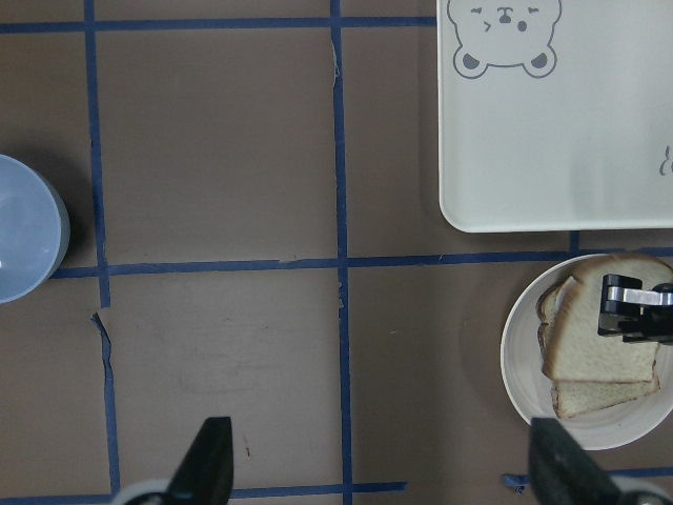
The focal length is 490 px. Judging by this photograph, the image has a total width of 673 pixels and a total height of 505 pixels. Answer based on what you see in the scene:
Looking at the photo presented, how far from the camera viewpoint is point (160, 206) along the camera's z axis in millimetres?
489

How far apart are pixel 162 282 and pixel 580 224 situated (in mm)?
433

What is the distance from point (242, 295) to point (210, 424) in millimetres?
363

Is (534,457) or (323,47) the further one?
(323,47)

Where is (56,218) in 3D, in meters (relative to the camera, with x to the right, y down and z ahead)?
(-0.264, -0.031, 0.449)

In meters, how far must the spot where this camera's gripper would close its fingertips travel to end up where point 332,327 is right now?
0.343

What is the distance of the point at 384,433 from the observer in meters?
0.511

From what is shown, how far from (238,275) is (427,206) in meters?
0.206

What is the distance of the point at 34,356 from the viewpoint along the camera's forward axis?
493mm

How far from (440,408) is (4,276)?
1.513 ft

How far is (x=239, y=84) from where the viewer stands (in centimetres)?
48.5

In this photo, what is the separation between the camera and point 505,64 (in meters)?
0.491

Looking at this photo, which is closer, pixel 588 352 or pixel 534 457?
pixel 534 457

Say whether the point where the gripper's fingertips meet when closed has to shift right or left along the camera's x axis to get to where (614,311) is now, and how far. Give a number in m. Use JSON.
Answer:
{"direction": "right", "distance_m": 0.180}

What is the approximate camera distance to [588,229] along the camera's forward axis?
19.92 inches

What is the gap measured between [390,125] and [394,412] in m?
0.297

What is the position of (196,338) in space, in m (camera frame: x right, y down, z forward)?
(-0.148, 0.089, 0.498)

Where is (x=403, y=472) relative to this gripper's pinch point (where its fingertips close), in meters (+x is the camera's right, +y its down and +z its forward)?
(0.054, 0.176, 0.354)

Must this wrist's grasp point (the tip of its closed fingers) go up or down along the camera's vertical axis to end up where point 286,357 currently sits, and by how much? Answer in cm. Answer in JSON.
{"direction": "down", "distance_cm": 5.1}

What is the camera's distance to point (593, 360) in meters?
0.482

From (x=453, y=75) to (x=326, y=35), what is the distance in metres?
0.134

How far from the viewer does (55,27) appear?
47.5 centimetres

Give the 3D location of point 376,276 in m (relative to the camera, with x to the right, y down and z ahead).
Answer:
(0.037, 0.025, 0.501)

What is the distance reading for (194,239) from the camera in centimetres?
49.2
